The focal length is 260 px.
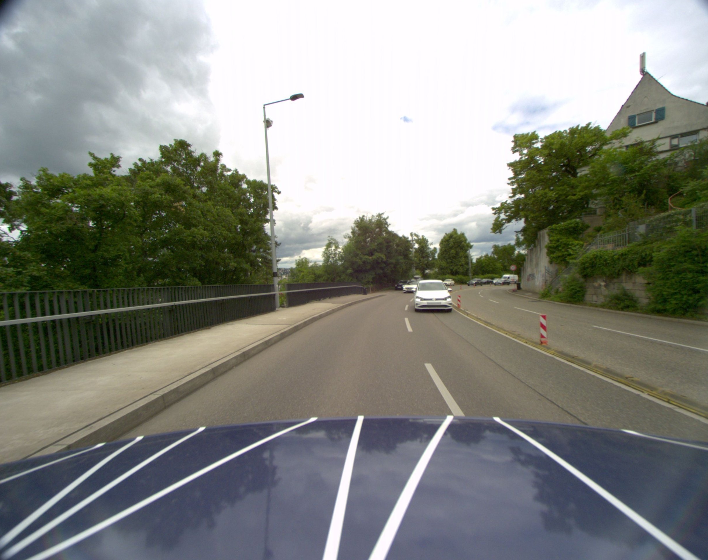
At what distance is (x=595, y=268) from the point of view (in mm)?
12640

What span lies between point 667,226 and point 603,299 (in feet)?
13.3

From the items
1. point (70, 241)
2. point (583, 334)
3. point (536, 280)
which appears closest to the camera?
point (70, 241)

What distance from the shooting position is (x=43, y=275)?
253 inches

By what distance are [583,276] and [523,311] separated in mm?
3529

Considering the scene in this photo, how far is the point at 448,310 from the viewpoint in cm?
1373

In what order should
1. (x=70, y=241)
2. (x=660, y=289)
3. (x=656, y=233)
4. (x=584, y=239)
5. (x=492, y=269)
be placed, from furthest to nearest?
(x=492, y=269) → (x=584, y=239) → (x=656, y=233) → (x=660, y=289) → (x=70, y=241)

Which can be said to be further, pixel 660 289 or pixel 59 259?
pixel 660 289

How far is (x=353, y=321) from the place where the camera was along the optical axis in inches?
434

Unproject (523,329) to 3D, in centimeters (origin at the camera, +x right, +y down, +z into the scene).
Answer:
(568, 167, 866)

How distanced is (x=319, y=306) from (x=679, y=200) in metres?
24.2

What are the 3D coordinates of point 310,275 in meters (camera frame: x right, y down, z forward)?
(-5.42, -0.61, 33.46)

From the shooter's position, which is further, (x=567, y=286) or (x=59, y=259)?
(x=567, y=286)

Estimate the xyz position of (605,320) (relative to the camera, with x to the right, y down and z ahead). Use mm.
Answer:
(10083, 1605, 10261)

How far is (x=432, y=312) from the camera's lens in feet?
45.4

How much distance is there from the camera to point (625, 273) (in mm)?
11016

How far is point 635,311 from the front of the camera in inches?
411

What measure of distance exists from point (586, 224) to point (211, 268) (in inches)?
991

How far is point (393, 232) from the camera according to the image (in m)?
37.0

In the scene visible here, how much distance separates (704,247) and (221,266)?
1987 centimetres

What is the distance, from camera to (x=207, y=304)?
8.12 m

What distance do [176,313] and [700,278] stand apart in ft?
51.9

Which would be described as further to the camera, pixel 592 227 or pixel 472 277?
pixel 472 277
